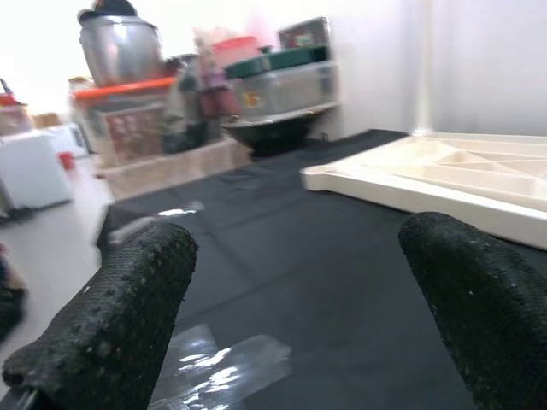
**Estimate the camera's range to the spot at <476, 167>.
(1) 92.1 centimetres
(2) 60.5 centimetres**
(2)

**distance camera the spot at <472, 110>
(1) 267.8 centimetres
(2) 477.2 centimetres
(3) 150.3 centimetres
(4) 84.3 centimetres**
(4)

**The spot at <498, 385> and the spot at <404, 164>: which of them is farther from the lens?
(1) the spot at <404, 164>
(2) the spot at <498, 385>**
(1)

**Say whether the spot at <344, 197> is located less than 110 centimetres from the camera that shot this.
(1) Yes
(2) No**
(1)

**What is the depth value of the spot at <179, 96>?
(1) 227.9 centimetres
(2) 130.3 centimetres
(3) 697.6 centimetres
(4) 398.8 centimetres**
(2)

